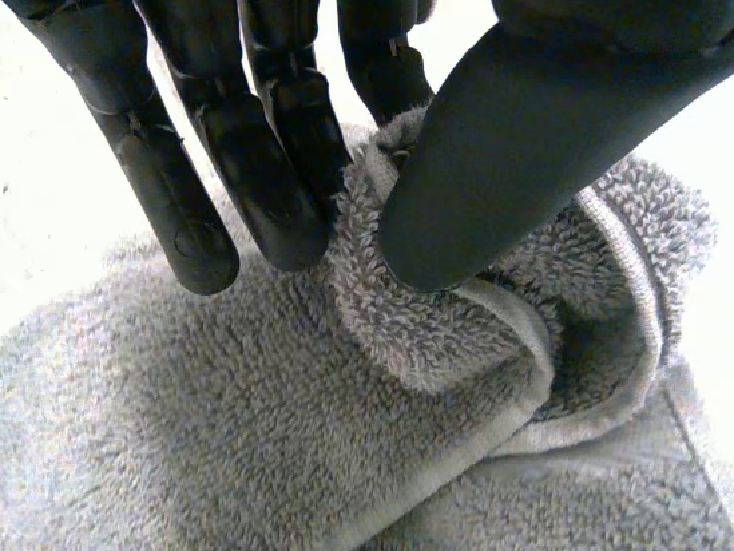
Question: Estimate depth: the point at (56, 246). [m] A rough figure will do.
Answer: Roughly 0.61 metres

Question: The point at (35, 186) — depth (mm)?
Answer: Roughly 583 millimetres

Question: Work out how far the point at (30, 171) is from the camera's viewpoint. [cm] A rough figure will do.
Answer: Roughly 58 centimetres

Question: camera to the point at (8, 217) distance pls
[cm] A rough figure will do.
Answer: Roughly 57 centimetres

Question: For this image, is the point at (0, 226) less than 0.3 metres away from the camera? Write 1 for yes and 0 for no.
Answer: 0

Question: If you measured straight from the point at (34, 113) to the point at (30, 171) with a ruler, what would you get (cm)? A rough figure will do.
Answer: Roughly 6 centimetres

